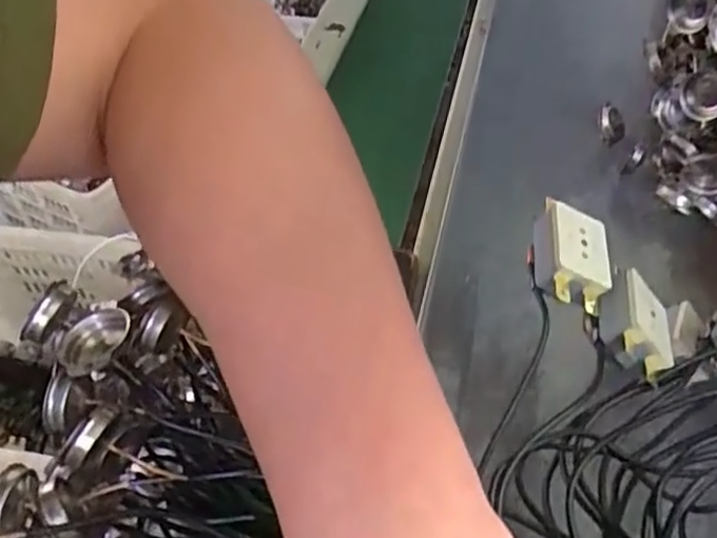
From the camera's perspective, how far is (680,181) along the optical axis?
0.384 metres

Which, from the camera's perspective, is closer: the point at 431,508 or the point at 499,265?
the point at 431,508

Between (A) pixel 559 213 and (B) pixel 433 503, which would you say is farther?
(A) pixel 559 213

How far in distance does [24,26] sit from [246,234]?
8.8 cm

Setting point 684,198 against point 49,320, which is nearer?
point 49,320

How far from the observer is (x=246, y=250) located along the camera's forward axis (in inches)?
8.22

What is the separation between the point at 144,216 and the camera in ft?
0.744

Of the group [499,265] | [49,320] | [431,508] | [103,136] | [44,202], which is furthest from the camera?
[44,202]

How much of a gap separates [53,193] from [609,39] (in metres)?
0.850

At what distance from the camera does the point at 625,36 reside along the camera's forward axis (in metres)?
0.787

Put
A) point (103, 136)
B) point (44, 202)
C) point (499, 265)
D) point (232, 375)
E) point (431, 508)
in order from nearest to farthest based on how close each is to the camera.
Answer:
point (431, 508)
point (232, 375)
point (103, 136)
point (499, 265)
point (44, 202)

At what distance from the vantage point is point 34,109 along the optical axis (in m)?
0.210

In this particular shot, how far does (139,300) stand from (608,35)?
0.683m

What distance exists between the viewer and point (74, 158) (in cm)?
25.1

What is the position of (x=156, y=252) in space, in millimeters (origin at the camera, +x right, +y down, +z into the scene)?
(-67, -6, 226)

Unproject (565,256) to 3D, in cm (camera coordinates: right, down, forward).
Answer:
(8.6, -0.5, 27.5)

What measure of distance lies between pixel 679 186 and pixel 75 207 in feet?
3.059

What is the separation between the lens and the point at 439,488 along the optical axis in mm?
167

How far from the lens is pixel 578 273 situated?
274 millimetres

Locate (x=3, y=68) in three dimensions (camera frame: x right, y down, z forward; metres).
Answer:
(-0.104, -0.059, 0.200)

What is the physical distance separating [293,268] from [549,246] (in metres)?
0.130

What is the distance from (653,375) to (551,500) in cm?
6.5

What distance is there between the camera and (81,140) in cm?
24.4
